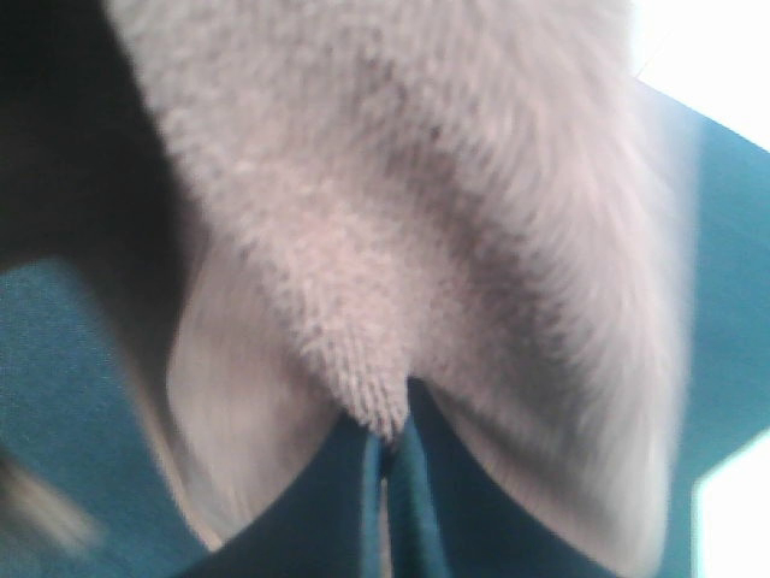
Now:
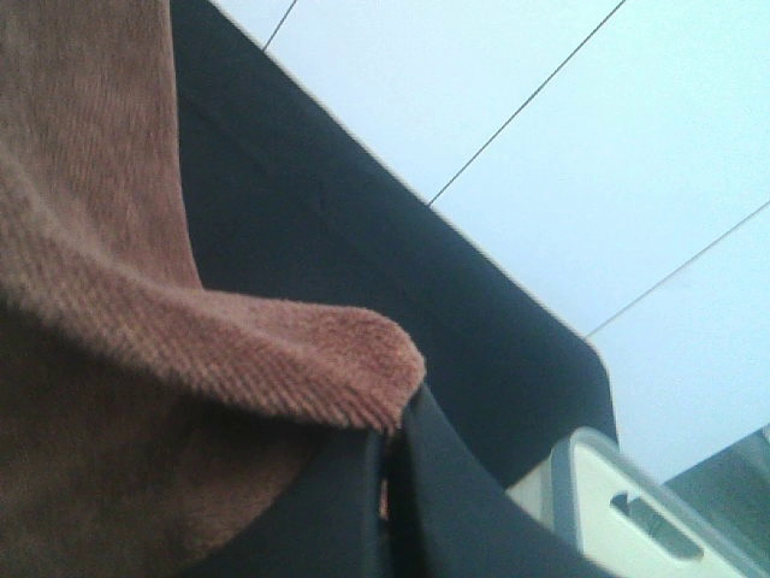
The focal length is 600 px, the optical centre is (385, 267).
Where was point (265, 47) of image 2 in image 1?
out of view
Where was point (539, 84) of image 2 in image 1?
out of view
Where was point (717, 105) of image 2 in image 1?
out of view
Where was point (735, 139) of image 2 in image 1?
out of view
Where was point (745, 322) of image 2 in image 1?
out of view
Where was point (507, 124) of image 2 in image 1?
out of view
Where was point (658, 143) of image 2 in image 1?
out of view
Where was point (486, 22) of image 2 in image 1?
out of view
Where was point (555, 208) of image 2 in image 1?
out of view
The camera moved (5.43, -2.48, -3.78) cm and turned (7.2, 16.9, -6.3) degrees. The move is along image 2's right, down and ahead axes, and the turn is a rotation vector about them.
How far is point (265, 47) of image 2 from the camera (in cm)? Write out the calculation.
Same point in image 1: out of view, so can't triangulate
Depth ≈ 77.1 cm
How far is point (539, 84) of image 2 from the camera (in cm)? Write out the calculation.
Same point in image 1: out of view, so can't triangulate
Depth ≈ 73.2 cm
